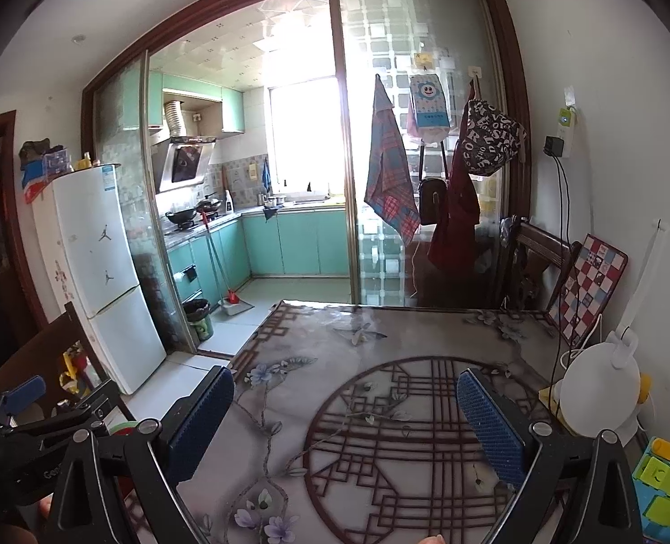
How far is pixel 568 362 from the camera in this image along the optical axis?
421mm

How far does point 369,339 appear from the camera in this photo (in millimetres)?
621

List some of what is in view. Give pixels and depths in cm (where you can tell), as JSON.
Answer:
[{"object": "checkered board", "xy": [588, 288]}, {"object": "white lamp", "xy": [602, 391]}, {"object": "flower-patterned tablecloth", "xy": [386, 368], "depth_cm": 52.1}]

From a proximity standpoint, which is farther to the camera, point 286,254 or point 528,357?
point 286,254

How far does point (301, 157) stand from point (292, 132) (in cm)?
32.5

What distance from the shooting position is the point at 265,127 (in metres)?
2.945

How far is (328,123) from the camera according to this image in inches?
110.75

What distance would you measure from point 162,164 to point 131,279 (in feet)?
3.957

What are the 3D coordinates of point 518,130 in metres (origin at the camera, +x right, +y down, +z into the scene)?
(0.642, -0.520, 0.732)

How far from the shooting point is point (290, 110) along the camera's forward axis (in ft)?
9.357

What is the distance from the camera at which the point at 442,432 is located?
0.359 m

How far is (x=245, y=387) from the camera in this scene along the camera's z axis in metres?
0.494

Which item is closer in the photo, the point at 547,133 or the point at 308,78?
the point at 547,133

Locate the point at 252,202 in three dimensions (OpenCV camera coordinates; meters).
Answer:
(-1.023, -0.869, 3.285)

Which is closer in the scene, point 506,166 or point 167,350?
point 506,166

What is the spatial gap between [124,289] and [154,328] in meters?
0.382

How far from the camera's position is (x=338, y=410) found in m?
0.431

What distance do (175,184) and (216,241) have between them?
76.4 centimetres
